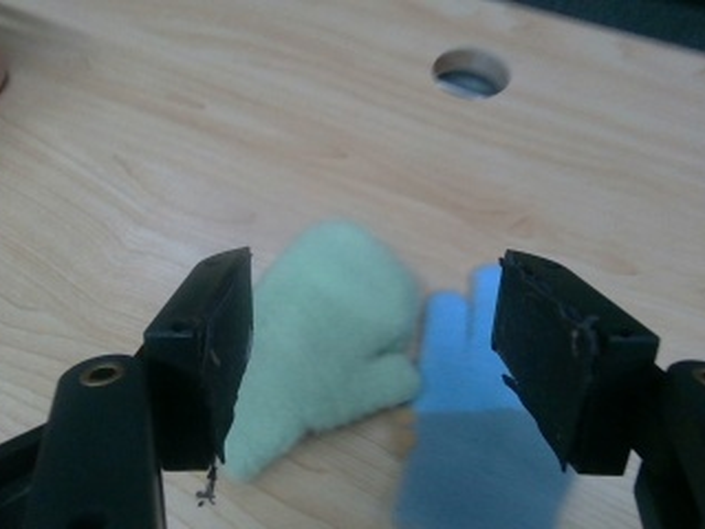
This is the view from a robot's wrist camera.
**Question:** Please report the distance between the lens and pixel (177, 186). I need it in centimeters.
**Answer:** 26.3

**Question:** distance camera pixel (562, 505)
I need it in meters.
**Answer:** 0.177

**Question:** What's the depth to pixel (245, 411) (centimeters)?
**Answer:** 18.5

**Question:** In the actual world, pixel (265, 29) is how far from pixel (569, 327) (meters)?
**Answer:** 0.327

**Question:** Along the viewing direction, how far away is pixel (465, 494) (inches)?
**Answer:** 6.9

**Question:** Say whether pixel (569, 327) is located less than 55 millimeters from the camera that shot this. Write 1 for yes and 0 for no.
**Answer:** 0

